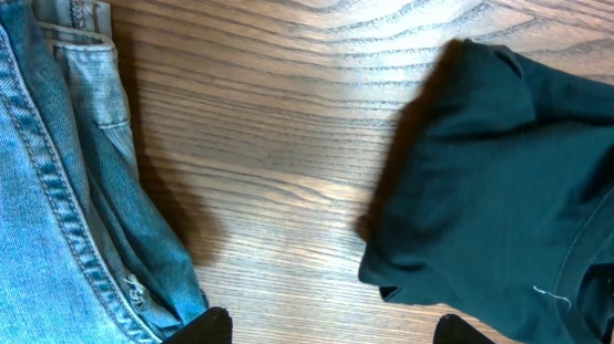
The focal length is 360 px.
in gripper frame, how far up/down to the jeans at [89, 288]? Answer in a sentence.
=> It's 4.5 cm down in the gripper's frame.
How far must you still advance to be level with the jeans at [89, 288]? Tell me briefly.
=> 6.9 cm more.
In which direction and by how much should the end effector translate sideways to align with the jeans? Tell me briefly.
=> 12.2 cm left.
